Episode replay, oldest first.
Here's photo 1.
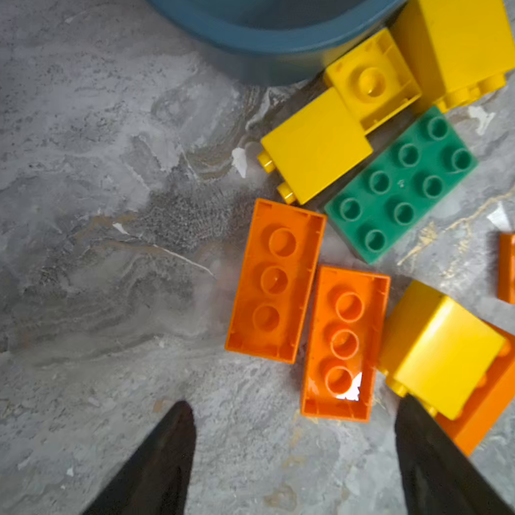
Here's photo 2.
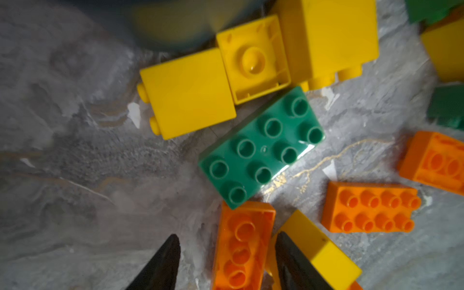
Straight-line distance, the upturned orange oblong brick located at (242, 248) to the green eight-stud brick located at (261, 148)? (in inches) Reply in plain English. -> The estimated distance from the green eight-stud brick located at (261, 148) to the upturned orange oblong brick located at (242, 248) is 2.4 in.
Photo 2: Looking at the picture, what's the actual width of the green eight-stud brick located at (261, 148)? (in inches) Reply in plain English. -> The estimated width of the green eight-stud brick located at (261, 148) is 1.2 in.
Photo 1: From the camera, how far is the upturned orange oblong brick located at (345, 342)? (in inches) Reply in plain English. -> The camera's distance to the upturned orange oblong brick located at (345, 342) comes out to 6.2 in.
